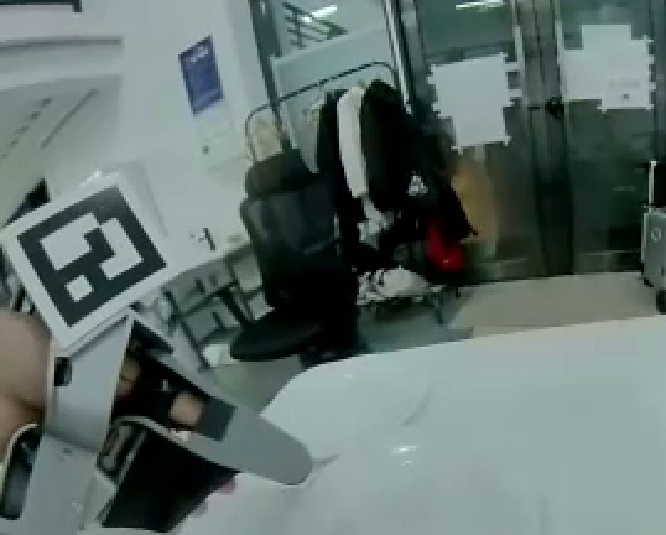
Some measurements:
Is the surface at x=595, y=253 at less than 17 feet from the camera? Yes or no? yes
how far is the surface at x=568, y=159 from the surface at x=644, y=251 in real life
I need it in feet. 2.7
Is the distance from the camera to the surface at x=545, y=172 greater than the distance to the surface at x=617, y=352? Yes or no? yes
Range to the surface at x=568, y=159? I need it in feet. 7.3
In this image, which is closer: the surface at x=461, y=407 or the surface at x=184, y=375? surface at x=184, y=375
